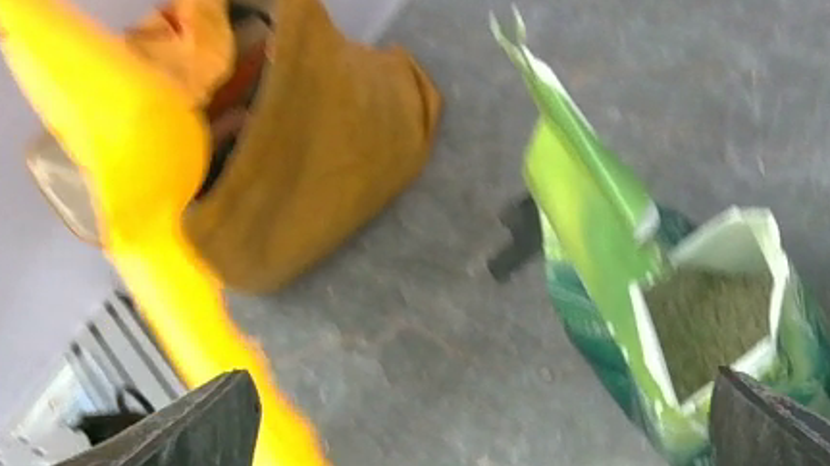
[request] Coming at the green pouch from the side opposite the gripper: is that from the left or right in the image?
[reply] Right
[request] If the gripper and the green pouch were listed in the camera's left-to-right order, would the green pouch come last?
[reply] Yes
